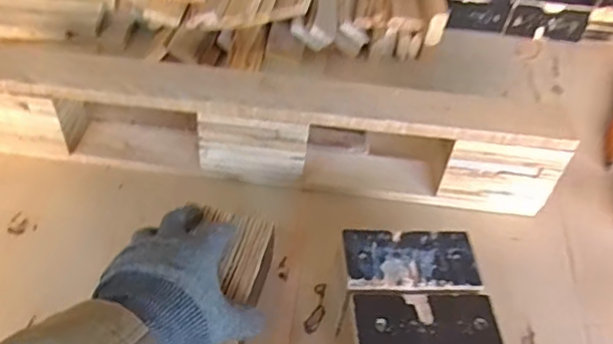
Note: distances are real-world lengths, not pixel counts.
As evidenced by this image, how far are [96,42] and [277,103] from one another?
1.171 ft

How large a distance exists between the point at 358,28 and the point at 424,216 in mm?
300

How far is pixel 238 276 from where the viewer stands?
1.674ft

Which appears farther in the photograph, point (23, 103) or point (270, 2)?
point (270, 2)

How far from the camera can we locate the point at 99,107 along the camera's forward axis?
27.37 inches

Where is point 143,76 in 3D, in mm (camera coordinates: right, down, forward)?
(-170, -99, 586)

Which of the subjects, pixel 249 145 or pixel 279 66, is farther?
pixel 279 66

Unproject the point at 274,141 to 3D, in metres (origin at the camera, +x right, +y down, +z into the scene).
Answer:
(-0.034, -0.033, 0.610)

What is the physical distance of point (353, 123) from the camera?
58.4 cm

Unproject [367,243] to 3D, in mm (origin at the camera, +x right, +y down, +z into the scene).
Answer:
(54, 64, 516)

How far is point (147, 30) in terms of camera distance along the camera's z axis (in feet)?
2.80

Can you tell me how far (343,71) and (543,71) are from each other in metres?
0.29

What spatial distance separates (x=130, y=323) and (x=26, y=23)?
57.7cm

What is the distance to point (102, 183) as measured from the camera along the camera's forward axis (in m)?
0.64

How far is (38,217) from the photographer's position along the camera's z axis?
604 millimetres

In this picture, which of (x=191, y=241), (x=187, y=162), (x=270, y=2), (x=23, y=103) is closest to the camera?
(x=191, y=241)

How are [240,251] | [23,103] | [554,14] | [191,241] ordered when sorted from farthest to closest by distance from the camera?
[554,14] → [23,103] → [240,251] → [191,241]

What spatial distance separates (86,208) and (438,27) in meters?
0.50

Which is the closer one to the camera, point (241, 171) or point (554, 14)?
point (241, 171)

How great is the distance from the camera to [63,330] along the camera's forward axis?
347mm

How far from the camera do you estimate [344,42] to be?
32.24 inches

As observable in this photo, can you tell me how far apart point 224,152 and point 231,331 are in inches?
9.57

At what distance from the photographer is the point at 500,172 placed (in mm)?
625
